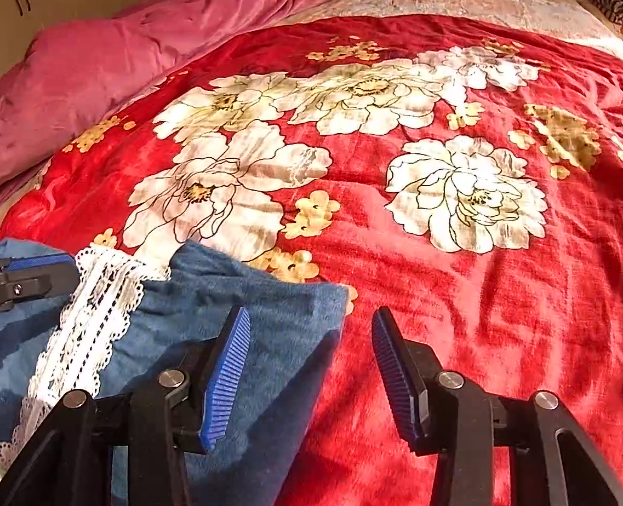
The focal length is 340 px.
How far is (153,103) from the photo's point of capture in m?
0.414

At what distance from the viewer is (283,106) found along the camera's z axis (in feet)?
0.982

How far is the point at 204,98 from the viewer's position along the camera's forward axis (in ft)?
1.130

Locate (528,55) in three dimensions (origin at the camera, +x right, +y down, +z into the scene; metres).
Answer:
(0.279, -0.246, 0.307)

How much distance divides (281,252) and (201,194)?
90 millimetres

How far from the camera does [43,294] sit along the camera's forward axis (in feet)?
0.466

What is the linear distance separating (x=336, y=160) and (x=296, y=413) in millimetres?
171

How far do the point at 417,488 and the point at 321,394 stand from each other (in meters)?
0.060

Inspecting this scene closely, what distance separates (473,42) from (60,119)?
2.039ft

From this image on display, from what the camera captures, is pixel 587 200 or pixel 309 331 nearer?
pixel 309 331

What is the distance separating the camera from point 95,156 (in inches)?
13.63

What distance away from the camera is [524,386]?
12.0 cm

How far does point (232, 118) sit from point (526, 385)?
317 mm

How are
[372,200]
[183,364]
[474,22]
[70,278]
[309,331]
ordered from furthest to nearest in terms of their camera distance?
[474,22] > [372,200] > [70,278] > [309,331] > [183,364]

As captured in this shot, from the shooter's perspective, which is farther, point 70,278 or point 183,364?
point 70,278

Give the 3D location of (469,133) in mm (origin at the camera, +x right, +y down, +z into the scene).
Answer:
(122, -90, 227)

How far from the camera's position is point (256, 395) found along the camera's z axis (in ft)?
0.403

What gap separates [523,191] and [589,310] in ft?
0.303

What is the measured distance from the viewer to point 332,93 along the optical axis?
29.4cm

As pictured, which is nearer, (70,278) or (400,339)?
(400,339)

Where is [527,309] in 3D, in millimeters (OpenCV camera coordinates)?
(109, 30, 143)

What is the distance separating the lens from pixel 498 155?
0.210 m

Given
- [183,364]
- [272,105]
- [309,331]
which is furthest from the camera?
[272,105]
